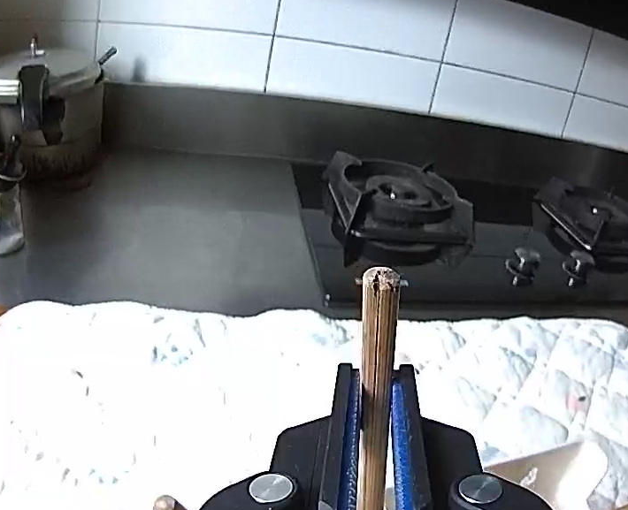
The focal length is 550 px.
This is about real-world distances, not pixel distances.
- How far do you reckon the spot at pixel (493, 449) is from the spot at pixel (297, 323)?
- 23.1 centimetres
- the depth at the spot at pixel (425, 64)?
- 99.8 centimetres
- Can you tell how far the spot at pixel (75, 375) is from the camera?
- 44.5 centimetres
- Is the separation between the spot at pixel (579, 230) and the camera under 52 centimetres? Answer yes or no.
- no
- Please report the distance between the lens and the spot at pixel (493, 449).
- 44.3 centimetres
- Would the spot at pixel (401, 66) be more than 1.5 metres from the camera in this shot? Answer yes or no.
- no
